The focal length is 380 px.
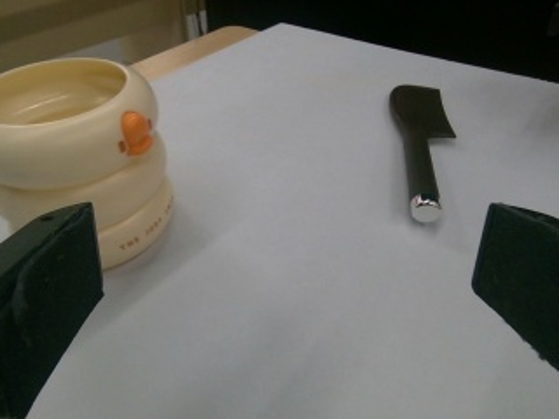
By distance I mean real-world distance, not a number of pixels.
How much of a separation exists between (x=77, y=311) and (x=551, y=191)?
1.097 ft

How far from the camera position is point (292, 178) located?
30.1 cm

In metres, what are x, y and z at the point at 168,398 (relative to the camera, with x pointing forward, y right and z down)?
(0.175, -0.053, 0.090)

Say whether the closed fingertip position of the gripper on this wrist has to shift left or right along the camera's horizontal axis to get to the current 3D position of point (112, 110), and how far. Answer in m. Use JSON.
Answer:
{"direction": "left", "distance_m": 0.081}

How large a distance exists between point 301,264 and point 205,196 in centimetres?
9.3

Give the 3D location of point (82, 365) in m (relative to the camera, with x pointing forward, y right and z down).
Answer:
(0.183, -0.100, 0.079)

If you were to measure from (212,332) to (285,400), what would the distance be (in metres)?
0.05

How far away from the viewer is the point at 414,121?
0.35 metres

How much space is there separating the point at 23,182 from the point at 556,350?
0.671 feet

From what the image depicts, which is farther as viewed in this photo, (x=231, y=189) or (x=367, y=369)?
(x=231, y=189)

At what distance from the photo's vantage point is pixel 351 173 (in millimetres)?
308

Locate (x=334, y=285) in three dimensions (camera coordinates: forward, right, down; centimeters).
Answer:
(22.9, 3.2, 4.5)

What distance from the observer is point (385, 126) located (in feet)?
1.18

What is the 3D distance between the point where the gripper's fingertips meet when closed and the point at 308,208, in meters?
0.17

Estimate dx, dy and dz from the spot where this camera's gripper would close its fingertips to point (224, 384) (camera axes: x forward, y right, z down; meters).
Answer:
(0.070, -0.027, 0.083)

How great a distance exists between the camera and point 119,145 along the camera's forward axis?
17.8 cm

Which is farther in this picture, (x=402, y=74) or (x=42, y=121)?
(x=402, y=74)

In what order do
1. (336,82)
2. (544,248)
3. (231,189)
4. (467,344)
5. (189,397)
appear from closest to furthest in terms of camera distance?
(544,248)
(189,397)
(467,344)
(231,189)
(336,82)

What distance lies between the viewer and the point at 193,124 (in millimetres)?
355

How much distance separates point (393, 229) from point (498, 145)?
15.3cm

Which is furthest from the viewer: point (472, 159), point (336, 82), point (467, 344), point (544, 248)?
point (336, 82)

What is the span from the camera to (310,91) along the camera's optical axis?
410 mm

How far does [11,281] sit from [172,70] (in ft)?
1.55

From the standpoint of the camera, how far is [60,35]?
126.6 centimetres

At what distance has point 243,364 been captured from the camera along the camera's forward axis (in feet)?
0.62

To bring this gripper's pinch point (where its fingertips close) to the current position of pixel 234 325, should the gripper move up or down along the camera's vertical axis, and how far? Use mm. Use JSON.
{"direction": "down", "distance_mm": 61}

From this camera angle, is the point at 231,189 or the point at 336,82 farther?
the point at 336,82
